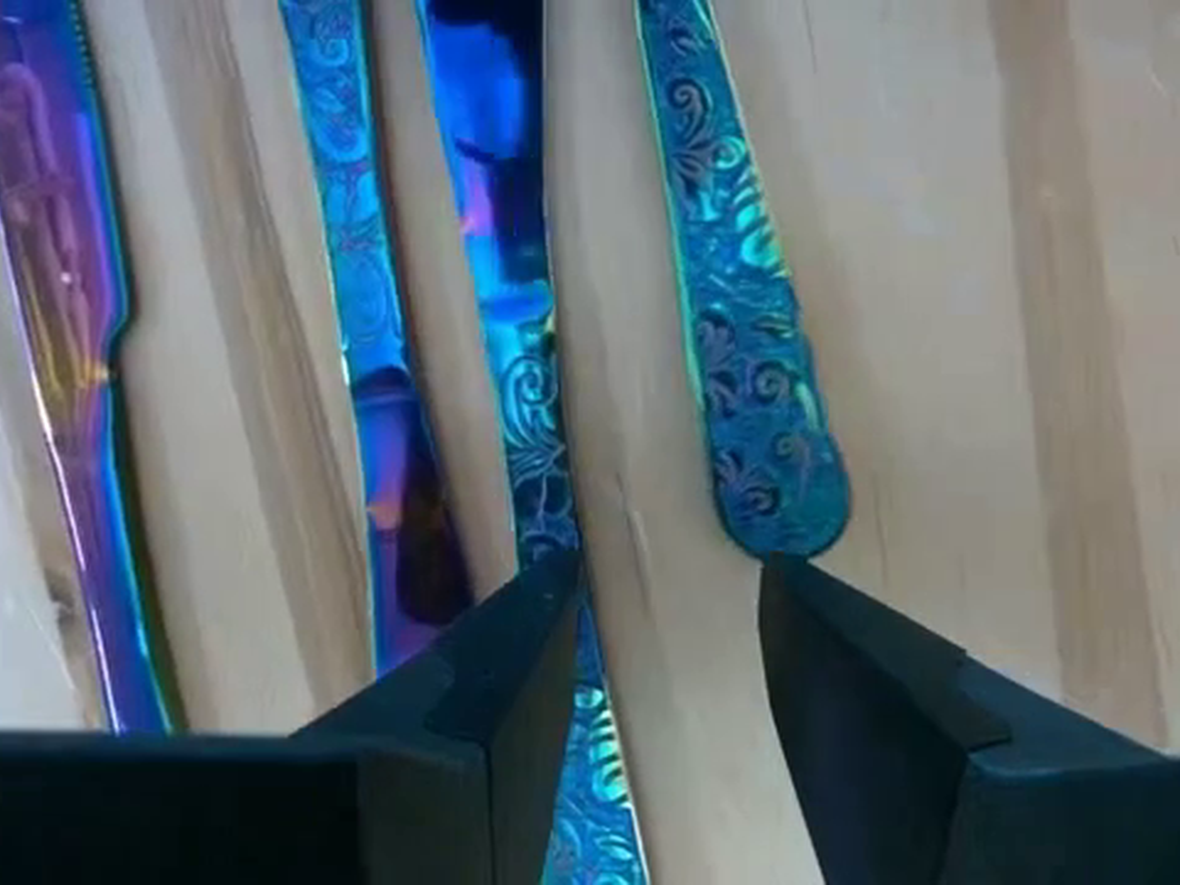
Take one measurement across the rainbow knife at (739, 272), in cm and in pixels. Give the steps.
Actual size ≈ 1.5 cm
Opposite edges: (678, 290), (782, 261)
Apparent size = √((782 − 678)² + (290 − 261)²) = 108 px
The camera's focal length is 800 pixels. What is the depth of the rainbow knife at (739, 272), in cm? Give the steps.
Depth = focal length × actual size ÷ apparent size = 800 × 1.5 ÷ 108 = 11.1 cm
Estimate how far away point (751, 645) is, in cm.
11.8
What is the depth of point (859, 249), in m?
0.111
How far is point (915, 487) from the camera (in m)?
0.113
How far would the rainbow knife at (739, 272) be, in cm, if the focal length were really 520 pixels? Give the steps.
Depth = focal length × actual size ÷ apparent size = 520 × 1.5 ÷ 108 = 7.2 cm
